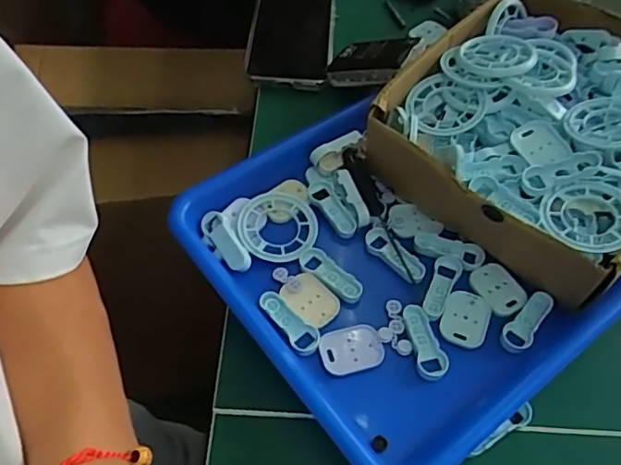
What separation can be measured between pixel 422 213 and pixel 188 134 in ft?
1.491

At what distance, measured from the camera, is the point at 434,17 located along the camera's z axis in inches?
23.36

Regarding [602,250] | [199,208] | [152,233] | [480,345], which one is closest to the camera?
[602,250]

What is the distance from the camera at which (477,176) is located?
385 mm

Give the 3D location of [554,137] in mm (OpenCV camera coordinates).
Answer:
(166, -65, 394)

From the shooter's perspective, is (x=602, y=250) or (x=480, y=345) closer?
(x=602, y=250)

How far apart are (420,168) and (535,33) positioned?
15.3cm

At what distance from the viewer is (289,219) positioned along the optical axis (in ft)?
1.437

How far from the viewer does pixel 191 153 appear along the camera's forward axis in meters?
0.774

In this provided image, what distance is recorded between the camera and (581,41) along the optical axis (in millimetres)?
448

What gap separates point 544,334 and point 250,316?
0.621 feet

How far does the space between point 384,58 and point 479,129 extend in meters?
0.115

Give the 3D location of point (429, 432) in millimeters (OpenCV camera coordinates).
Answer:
(69, 116, 337)

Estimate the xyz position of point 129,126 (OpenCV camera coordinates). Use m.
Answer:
(-0.240, -0.141, 0.772)

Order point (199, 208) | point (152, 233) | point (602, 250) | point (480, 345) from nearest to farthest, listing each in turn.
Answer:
point (602, 250)
point (480, 345)
point (199, 208)
point (152, 233)

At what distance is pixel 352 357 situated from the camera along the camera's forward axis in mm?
372

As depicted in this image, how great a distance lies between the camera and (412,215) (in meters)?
0.437

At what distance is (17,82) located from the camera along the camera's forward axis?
0.767 ft

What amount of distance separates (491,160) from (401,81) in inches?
3.34

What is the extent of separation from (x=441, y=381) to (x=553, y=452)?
7.6 centimetres

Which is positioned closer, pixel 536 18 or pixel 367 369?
pixel 367 369

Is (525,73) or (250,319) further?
(525,73)

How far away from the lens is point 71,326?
279 mm
